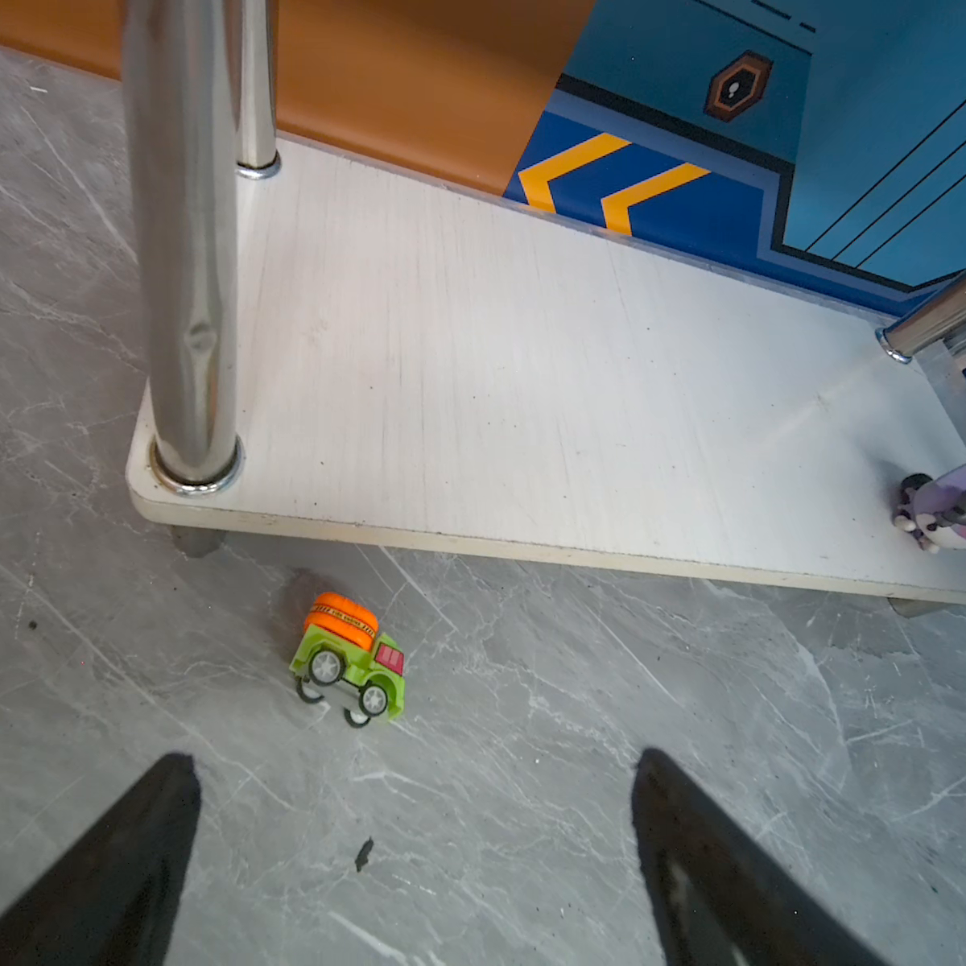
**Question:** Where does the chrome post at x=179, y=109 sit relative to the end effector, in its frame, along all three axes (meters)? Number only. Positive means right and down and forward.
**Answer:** -0.036, -0.097, +0.040

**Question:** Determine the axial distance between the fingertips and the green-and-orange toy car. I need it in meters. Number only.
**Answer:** 0.101

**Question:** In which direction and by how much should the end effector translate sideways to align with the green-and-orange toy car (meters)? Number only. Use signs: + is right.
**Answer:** -0.024

